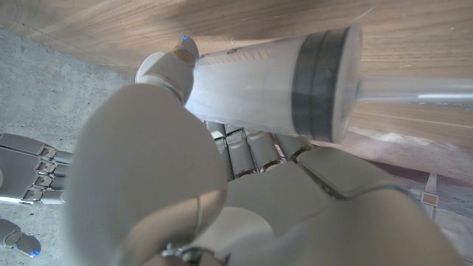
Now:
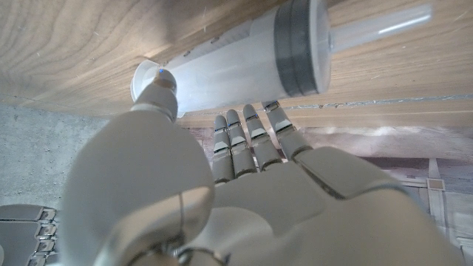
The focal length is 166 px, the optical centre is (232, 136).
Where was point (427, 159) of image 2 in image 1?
[428, 174]
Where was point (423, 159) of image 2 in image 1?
[424, 173]
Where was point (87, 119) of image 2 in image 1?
[94, 67]
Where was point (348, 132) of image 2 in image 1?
[354, 132]
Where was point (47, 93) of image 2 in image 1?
[56, 26]
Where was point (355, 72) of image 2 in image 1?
[385, 56]
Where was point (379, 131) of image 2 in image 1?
[387, 136]
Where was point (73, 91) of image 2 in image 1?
[82, 28]
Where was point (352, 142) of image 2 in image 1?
[356, 142]
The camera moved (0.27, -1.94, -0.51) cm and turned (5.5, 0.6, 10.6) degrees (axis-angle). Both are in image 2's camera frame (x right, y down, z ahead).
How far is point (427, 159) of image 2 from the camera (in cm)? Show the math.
Same point in image 1: (428, 174)
Lens distortion: small
With the camera's turn undone = (428, 174) rotated by (-5.5, -0.6, -10.6) degrees = (432, 153)
Parallax in y = 153 - 159 = -6 px, too small to triangulate
Depth by eye: about 42.5 cm
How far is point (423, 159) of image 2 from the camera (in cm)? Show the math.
Same point in image 1: (424, 173)
Lens distortion: small
With the camera's turn undone = (424, 173) rotated by (-5.5, -0.6, -10.6) degrees = (428, 153)
Parallax in y = 153 - 159 = -6 px, too small to triangulate
Depth by eye: about 42.7 cm
